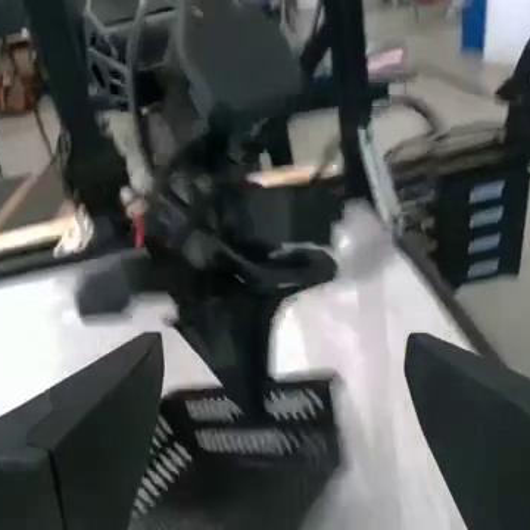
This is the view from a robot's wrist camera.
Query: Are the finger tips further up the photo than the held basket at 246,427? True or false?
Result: true
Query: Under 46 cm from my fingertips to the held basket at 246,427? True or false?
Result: true
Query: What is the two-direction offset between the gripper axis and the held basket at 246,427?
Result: 0.8 cm to the left and 13.8 cm down
